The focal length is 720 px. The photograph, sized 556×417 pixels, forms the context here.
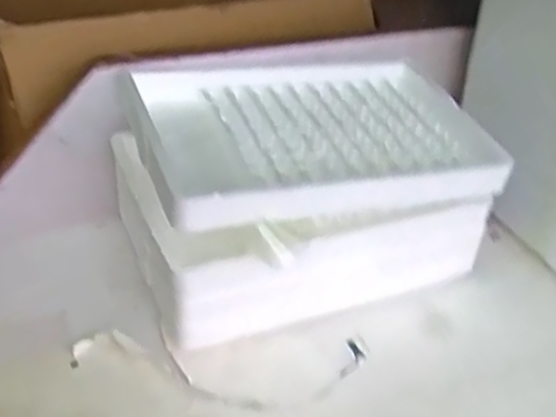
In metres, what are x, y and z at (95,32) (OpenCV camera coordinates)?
(-0.146, -0.141, 0.585)

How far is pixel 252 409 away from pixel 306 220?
0.121 meters

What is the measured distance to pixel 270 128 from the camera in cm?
50.1

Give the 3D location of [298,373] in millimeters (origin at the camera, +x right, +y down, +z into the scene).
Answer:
(13, 106, 466)

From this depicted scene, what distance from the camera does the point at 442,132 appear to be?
53.5 cm

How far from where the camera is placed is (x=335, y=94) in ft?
1.840

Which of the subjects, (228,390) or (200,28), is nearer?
(228,390)

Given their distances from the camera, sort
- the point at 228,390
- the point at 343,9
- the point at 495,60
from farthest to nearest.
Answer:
the point at 343,9
the point at 495,60
the point at 228,390

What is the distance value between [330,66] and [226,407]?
27.7 centimetres

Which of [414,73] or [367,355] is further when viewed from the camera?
[414,73]

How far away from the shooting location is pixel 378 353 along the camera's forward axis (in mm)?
484

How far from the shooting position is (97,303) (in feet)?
1.634

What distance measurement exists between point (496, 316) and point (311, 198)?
17.8 centimetres

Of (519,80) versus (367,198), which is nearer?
(367,198)

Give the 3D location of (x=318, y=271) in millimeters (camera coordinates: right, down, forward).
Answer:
(27, 42, 481)

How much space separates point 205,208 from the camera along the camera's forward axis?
414mm

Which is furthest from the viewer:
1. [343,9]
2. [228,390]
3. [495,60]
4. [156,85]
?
[343,9]

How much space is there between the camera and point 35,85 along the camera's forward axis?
0.598 m

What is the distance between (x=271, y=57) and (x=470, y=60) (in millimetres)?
174

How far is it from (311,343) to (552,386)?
0.163 meters

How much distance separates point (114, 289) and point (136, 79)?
14.9 centimetres

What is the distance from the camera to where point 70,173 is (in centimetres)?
53.5

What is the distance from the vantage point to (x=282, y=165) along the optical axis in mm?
472
